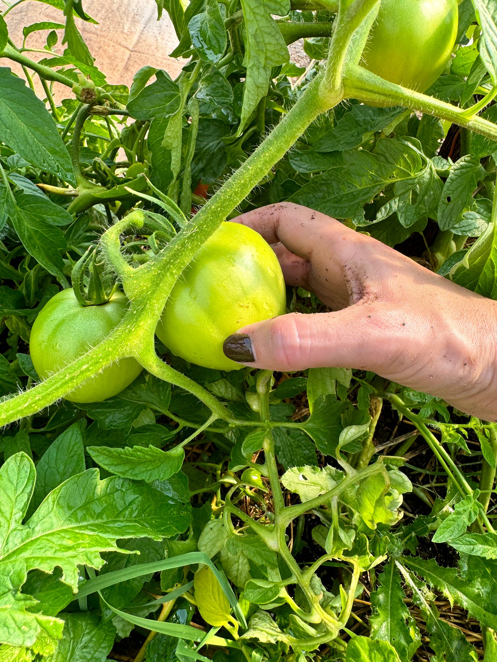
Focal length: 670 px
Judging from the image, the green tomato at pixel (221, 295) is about 68mm long.
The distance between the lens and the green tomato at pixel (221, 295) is 313mm.
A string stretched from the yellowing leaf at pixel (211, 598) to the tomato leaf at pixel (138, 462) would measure 100mm.
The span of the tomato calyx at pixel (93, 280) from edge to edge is 26mm.
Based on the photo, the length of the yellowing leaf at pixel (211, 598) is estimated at 33mm.
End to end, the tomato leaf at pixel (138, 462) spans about 42mm.
